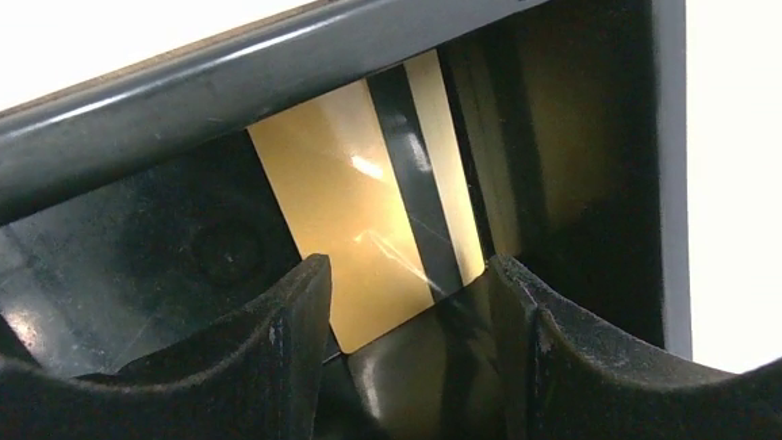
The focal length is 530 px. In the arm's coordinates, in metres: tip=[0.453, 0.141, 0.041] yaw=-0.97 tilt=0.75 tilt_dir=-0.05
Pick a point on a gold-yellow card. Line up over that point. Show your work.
Gold-yellow card: at (364, 214)
Where the gripper would land: (376, 239)
Error right in the image ≈ -0.004 m
Error up in the image ≈ 0.009 m
Image right, in the arm's axes = (cos(yaw), sin(yaw)) = (cos(-0.97), sin(-0.97)) = (0.565, -0.825)
Image up, in the arm's axes = (-sin(yaw), cos(yaw)) = (0.825, 0.565)
Move = error right * image right + error up * image up = -0.004 * (0.565, -0.825) + 0.009 * (0.825, 0.565) = (0.005, 0.008) m
Goal = tip + move = (0.453, 0.141) + (0.005, 0.008) = (0.458, 0.149) m
Distance to move = sqrt(0.005^2 + 0.008^2) = 0.009 m
Lined up before the move (within 0.02 m)? 0.009 < 0.02, so yes
